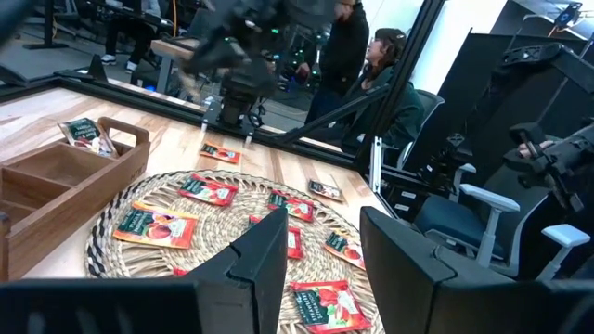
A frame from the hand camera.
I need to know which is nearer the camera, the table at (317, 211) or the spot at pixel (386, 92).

The table at (317, 211)

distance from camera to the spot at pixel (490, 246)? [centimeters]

Around 138.4 cm

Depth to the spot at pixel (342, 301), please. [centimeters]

Around 33.4 cm

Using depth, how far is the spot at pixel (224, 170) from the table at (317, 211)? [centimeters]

Around 18.1 cm

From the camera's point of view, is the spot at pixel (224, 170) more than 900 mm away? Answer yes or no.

No

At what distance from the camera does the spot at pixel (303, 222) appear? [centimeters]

Around 46.7 cm

